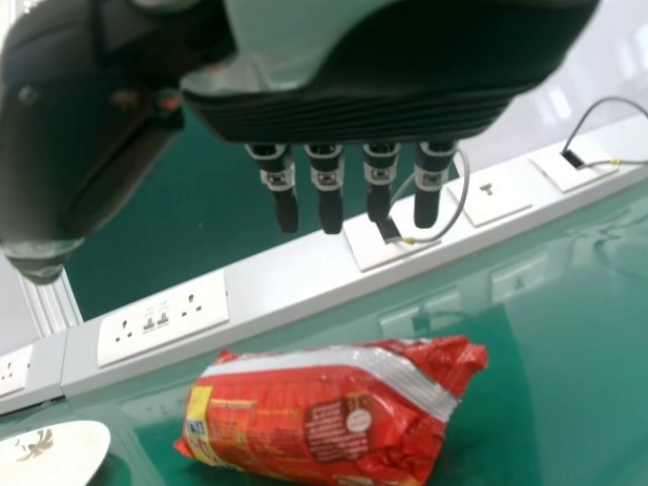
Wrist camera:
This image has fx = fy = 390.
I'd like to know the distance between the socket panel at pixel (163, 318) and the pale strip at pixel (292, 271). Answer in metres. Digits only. 0.185
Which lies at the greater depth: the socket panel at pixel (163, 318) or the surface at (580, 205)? socket panel at pixel (163, 318)
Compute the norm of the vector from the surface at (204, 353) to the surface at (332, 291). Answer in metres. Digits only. 0.180
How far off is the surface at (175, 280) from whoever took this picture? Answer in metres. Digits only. 0.570
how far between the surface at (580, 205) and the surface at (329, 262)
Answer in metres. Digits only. 0.324
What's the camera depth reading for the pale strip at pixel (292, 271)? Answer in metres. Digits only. 0.506
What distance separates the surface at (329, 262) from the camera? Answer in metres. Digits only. 0.495
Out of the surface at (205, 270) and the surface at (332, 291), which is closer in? surface at (332, 291)
